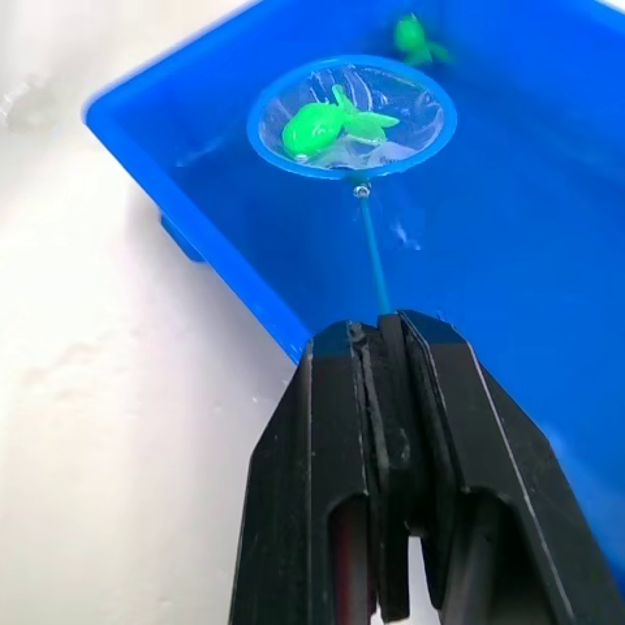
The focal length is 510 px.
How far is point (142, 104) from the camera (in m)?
0.231
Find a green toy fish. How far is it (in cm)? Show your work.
Location: (412, 42)
Edge pixels: (397, 23), (431, 61)
Size in pixels = sqrt((431 - 397)^2 + (61 - 23)^2) = 51 px
Actual size: about 2.6 cm
Distance = focal length * actual size / size in pixels = 510 * 2.6 / 51 = 26.0 cm
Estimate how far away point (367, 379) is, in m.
0.070
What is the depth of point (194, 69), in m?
0.235
